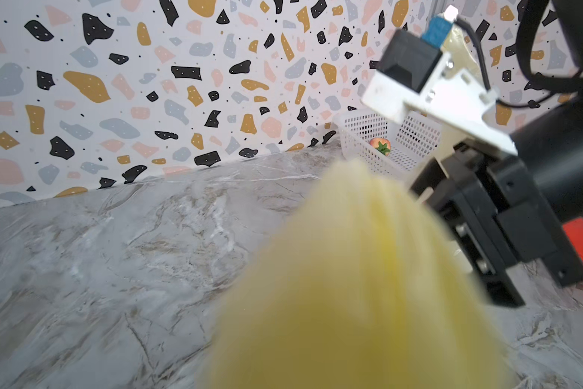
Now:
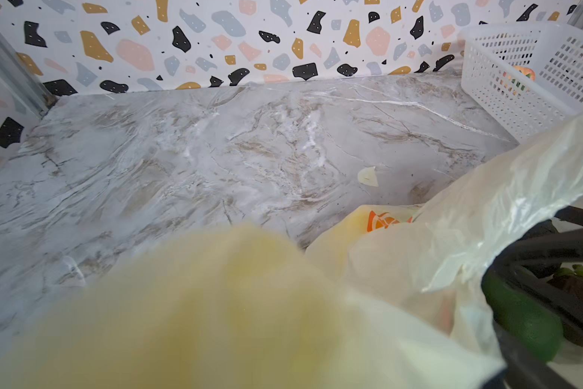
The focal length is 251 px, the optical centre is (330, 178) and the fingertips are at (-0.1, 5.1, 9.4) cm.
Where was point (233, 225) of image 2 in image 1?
[139, 338]
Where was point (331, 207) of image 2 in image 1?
[242, 289]
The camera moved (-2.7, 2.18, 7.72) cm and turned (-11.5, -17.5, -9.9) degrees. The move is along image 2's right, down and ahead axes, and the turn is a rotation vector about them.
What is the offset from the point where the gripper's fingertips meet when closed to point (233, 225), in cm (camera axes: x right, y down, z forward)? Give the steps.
Same point in image 1: (139, 338)
Lens distortion: small, but non-square pixels can throw off triangulation
Estimated depth: about 32.5 cm
Right of the camera: about -12.6 cm
Down from the camera: about 5.7 cm
From the fingertips = (right, down, depth) - fingertips = (-12.6, 5.7, 32.5) - (-0.1, 5.1, 9.4) = (-12.5, 0.6, 23.1) cm
Between the fingers? no
